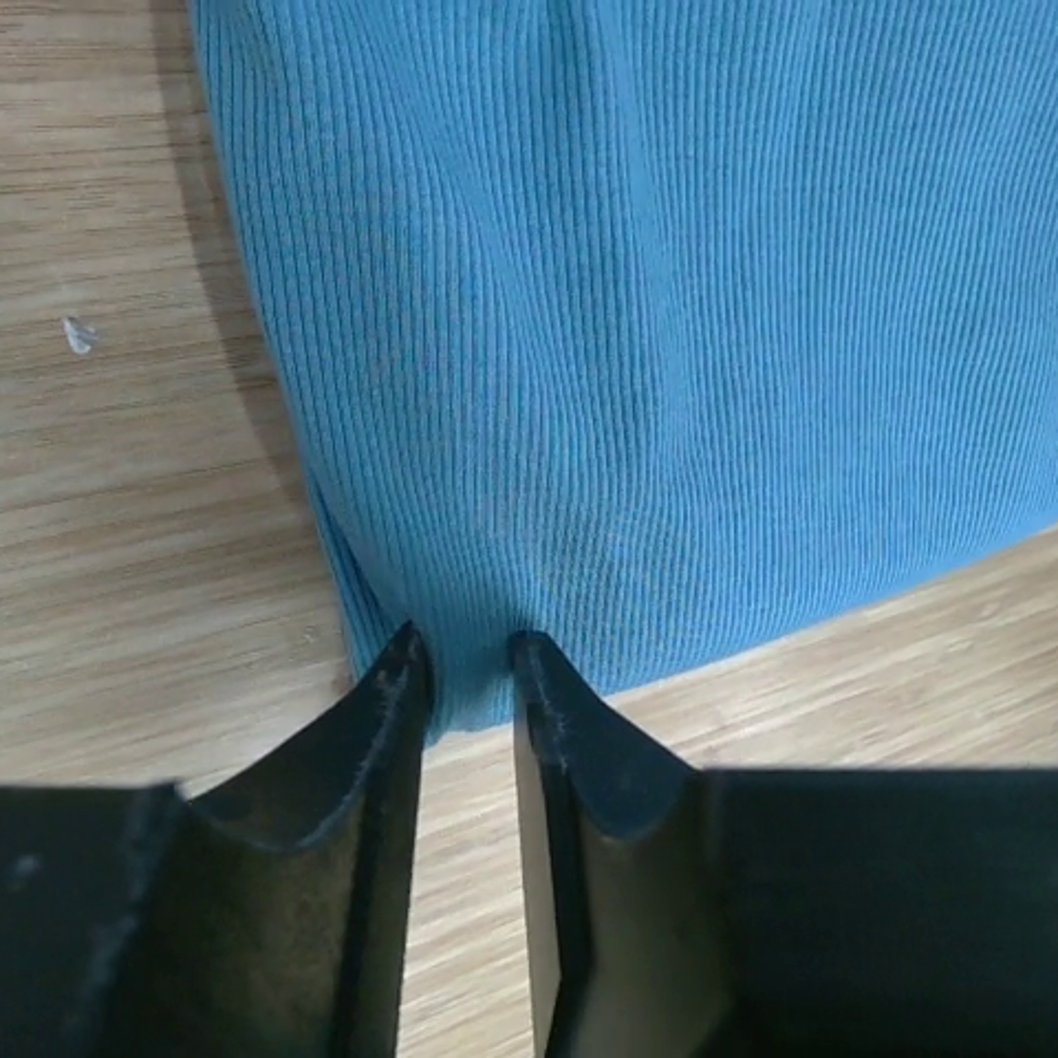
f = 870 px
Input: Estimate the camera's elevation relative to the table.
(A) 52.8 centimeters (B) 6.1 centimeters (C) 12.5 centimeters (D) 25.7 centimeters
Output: (C) 12.5 centimeters
